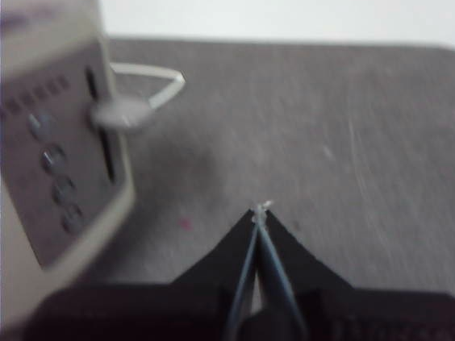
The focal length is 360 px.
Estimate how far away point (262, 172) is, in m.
0.360
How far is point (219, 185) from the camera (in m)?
0.339
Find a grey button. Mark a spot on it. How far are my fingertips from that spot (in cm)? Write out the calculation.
Where the fingertips would meet: at (264, 216), depth ~ 13.4 cm
Grey button: at (73, 220), depth ~ 20.9 cm
Ahead = object depth - fingertip depth = 20.9 - 13.4 = 7.5 cm
Right of the fingertips ~ -10.9 cm
Down from the fingertips ~ 1.6 cm
Straight-line distance = sqrt(ahead**2 + right**2 + down**2) = sqrt(7.5**2 + (-10.9)**2 + 1.6**2) = 13.3 cm
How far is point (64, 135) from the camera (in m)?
0.191
